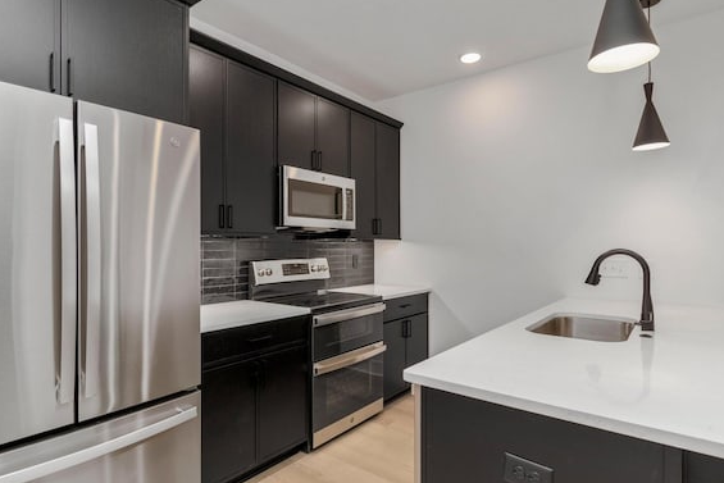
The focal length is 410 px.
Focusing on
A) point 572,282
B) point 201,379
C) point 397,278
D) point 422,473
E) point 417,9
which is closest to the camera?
point 422,473

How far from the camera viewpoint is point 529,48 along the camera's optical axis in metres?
2.75

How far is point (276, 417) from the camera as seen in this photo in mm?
2195

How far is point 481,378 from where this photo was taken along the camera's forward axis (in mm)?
1085

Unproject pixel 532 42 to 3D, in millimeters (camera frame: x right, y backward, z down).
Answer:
(1121, -2680, -1304)

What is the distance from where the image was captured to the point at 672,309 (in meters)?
2.25

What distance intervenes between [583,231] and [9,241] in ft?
9.74

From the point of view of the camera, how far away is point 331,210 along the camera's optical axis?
115 inches

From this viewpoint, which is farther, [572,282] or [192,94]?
[572,282]

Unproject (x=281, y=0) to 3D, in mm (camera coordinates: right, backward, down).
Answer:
(-431, -2187, -1288)

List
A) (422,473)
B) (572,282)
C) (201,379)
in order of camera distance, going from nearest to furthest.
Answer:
(422,473) < (201,379) < (572,282)

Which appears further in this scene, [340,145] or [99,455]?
[340,145]

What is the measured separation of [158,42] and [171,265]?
90 centimetres

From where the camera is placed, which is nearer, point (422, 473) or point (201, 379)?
point (422, 473)

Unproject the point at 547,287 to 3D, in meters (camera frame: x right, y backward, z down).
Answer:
(1.32, -2.88, 0.33)

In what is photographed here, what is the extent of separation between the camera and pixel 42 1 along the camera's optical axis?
1.34m

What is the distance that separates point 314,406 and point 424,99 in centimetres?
259

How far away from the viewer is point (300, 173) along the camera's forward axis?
2.65m

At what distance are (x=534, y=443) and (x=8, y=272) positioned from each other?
4.89ft

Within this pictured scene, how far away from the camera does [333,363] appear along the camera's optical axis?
2.50 meters

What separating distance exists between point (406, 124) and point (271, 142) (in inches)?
60.0

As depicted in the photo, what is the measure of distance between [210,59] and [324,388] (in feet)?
6.48

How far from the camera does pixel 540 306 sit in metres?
2.90
